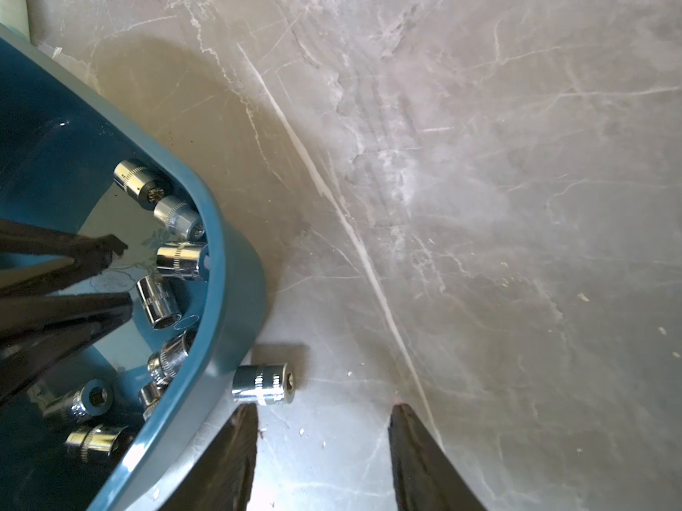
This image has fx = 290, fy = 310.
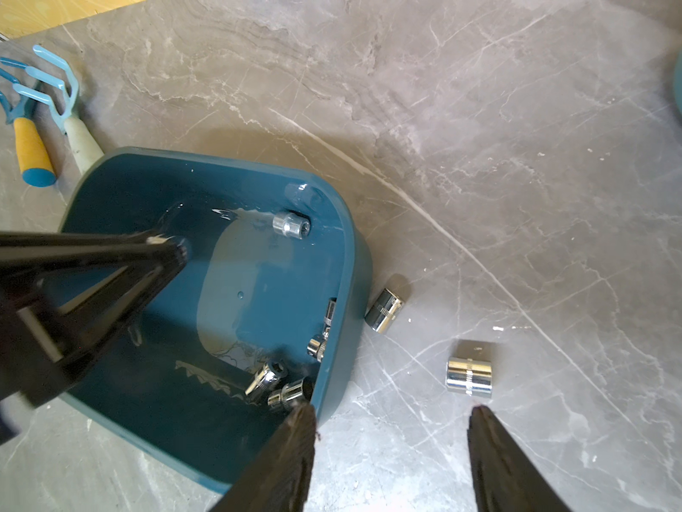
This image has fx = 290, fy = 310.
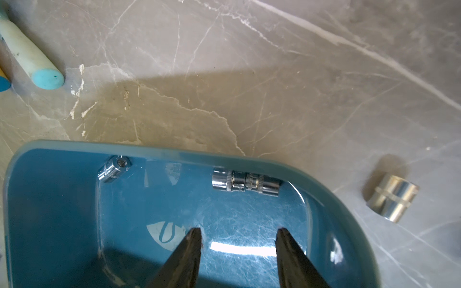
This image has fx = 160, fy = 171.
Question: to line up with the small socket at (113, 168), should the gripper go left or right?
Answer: left

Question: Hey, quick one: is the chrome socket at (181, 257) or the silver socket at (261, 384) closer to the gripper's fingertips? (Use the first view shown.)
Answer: silver socket

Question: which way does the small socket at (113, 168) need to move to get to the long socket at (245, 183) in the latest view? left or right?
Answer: right

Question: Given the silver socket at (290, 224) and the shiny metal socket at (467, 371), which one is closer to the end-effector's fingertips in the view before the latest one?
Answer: shiny metal socket

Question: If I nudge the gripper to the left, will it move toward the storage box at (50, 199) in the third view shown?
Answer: Yes

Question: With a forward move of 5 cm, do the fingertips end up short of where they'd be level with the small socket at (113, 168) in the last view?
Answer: Yes

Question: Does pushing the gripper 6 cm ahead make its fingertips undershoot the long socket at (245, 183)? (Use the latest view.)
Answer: No

